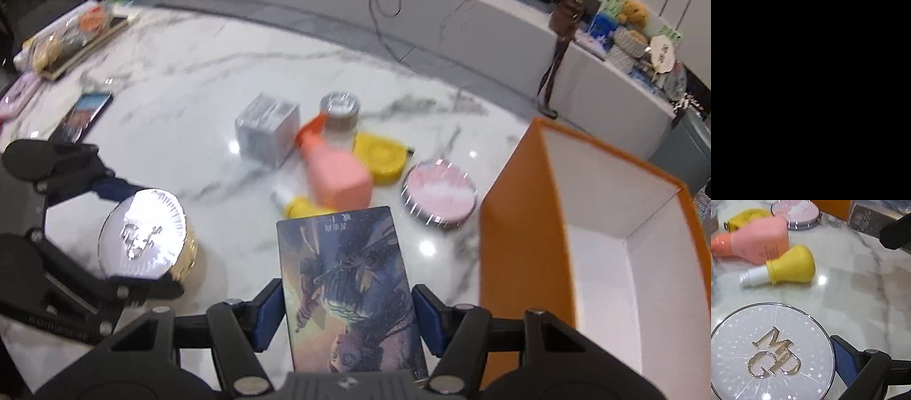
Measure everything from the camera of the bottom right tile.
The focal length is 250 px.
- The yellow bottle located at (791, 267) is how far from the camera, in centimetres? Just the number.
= 23.8
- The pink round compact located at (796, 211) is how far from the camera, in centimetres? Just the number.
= 32.8
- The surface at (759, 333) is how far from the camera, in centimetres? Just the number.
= 13.5
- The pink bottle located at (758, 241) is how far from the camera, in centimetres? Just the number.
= 24.3
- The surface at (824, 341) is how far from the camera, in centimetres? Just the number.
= 14.0
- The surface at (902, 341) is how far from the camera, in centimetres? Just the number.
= 23.0
